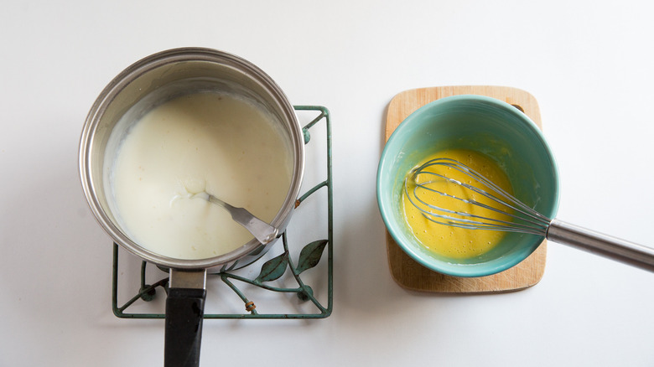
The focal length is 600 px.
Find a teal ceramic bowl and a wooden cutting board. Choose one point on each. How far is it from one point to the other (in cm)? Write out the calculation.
Teal ceramic bowl: at (480, 137), depth ≈ 54.6 cm
Wooden cutting board: at (444, 281), depth ≈ 54.9 cm
Offset across the image ≈ 13.5 cm
Depth offset = 54.9 − 54.6 = 0.3 cm
Total distance = √(offset across the image² + depth offset²) = √(13.5² + 0.3²) = 13.5 cm
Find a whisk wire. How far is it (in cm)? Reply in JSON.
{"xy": [469, 219], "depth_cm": 53.5}
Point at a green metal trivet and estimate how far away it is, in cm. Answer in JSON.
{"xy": [267, 266], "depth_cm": 54.8}
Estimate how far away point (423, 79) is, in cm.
58.8
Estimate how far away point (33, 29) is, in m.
0.599
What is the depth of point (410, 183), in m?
0.550
